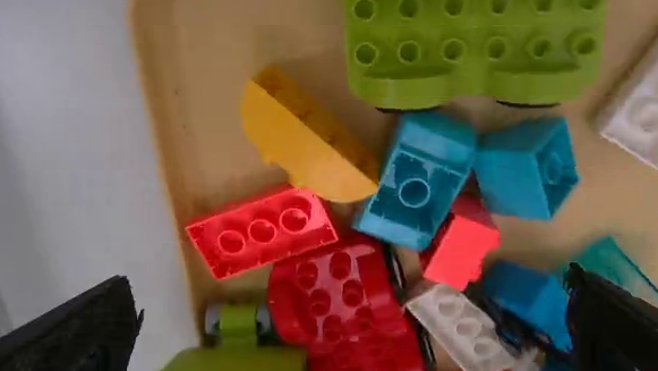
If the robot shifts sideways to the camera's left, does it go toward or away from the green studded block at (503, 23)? Away from
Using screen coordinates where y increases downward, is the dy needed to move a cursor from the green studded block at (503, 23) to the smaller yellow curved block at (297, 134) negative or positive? Positive
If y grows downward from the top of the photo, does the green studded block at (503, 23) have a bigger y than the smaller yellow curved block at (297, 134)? No
